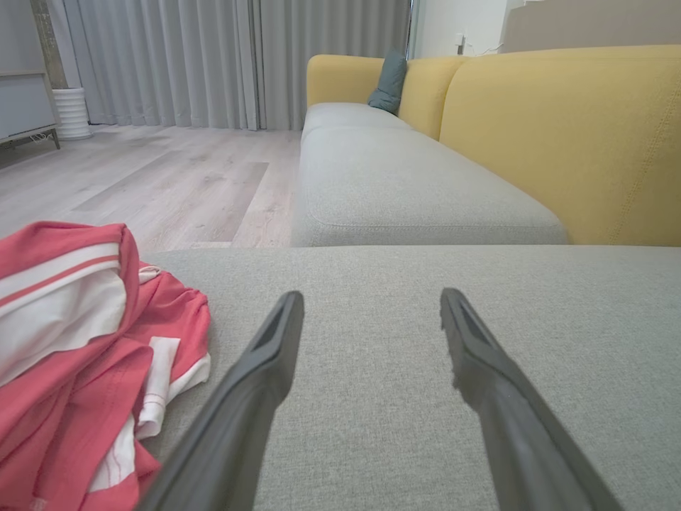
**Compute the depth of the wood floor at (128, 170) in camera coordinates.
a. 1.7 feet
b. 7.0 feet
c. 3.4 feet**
b.

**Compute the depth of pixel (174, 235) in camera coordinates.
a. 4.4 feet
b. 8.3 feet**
a.

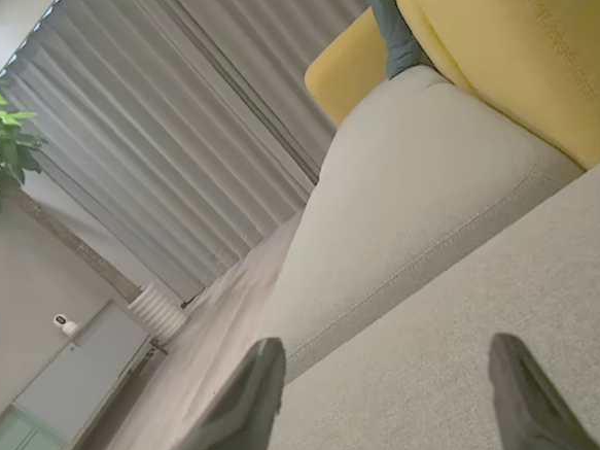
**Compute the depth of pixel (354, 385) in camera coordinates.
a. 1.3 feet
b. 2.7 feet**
a.

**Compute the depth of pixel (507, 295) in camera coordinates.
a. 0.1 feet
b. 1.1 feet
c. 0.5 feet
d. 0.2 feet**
b.

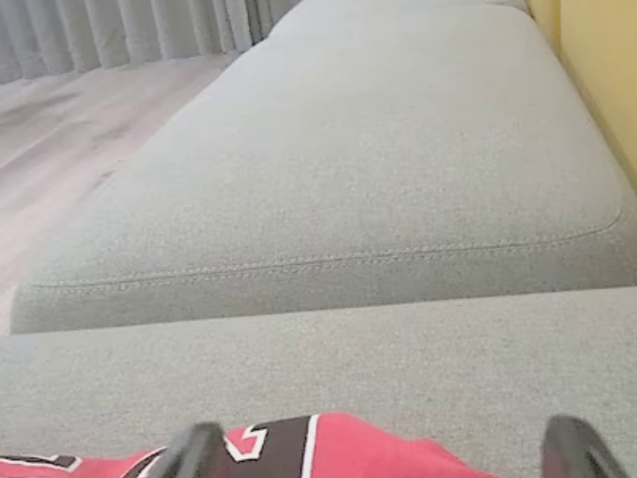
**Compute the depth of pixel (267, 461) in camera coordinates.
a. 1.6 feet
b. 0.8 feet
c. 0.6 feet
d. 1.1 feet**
b.

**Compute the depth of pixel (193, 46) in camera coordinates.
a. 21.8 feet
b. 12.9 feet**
b.

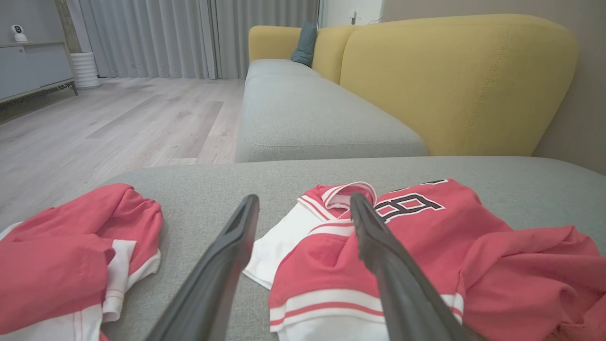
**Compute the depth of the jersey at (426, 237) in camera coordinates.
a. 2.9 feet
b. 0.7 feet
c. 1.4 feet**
b.

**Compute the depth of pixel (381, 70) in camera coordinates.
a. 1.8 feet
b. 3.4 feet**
b.

